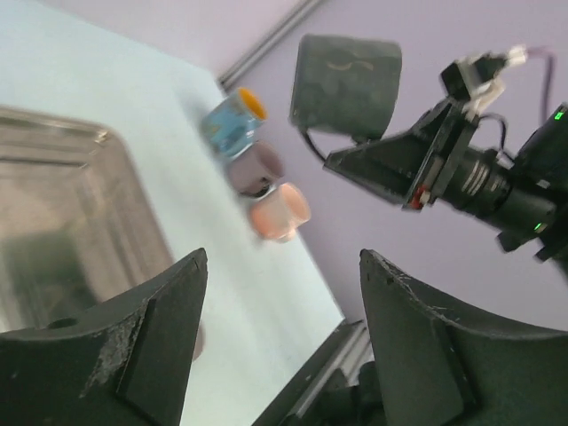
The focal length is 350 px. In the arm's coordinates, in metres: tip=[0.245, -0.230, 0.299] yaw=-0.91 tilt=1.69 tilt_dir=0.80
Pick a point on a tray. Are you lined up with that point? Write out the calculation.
Tray: at (82, 240)
Spot straight below the gripper: (10, 424)
Offset right in the image: about -0.031 m (as if seen from straight overhead; perspective puts the point's pixel right of the landing spot)
Offset up in the image: about 0.180 m
Image right, in the arm's axes = (cos(yaw), sin(yaw)) = (cos(-0.91), sin(-0.91)) = (0.614, -0.790)
Image up, in the arm's axes = (-sin(yaw), cos(yaw)) = (0.790, 0.614)
Move = offset right * image right + offset up * image up = -0.031 * (0.614, -0.790) + 0.180 * (0.790, 0.614) = (0.123, 0.135) m
Target = tip + move = (0.245, -0.230) + (0.123, 0.135) = (0.368, -0.095) m
Length of the move = sqrt(0.123^2 + 0.135^2) = 0.183 m
Lined up (within 0.02 m)? 0.183 >= 0.02, so no
